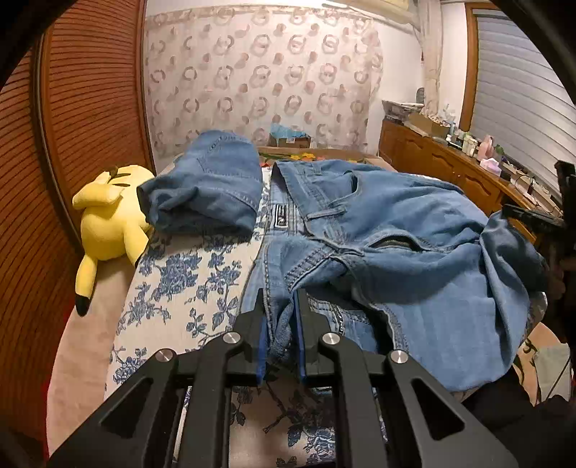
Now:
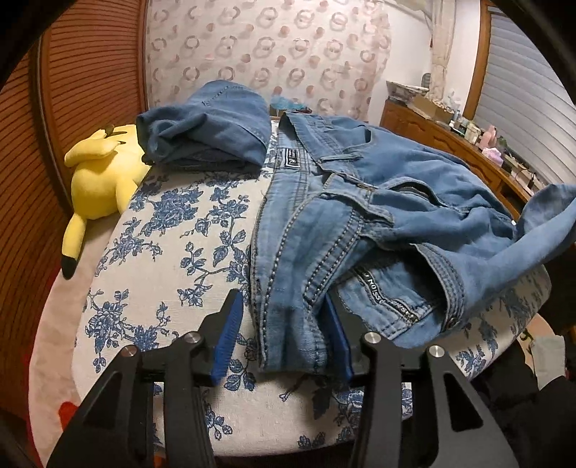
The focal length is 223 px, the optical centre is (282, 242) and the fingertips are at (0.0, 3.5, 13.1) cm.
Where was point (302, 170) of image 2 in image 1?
[290, 230]
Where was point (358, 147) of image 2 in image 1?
[343, 199]
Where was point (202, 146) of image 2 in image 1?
[197, 215]
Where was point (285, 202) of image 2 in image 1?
[271, 271]
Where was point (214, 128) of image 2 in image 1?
[206, 200]
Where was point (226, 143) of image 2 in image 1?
[218, 213]
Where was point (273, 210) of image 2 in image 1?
[259, 277]
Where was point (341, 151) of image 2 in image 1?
[327, 205]
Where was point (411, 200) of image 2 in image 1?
[389, 257]
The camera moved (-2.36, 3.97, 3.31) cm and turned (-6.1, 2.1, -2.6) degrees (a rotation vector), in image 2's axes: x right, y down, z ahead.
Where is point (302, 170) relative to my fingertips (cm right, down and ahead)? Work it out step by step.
Match in image 1: (290, 230)
Lens distortion: too large to triangulate
Depth by eye ≈ 24.2 cm
Right of the camera ≈ 2.3 cm
Down from the camera ≈ -8.1 cm
Offset = (right, down, depth) - fingertips = (2.3, -8.1, 24.2) - (0.0, 3.5, 13.1) = (2.3, -11.6, 11.1) cm
Between the fingers? no
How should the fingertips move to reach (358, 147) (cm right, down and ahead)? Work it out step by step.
Match in image 1: (343, 199)
Lens distortion: too large to triangulate
Depth by eye ≈ 27.0 cm
Right of the camera ≈ 10.2 cm
Down from the camera ≈ -12.9 cm
Offset = (right, down, depth) - fingertips = (10.2, -12.9, 27.0) - (0.0, 3.5, 13.1) = (10.2, -16.4, 13.9) cm
Between the fingers? no
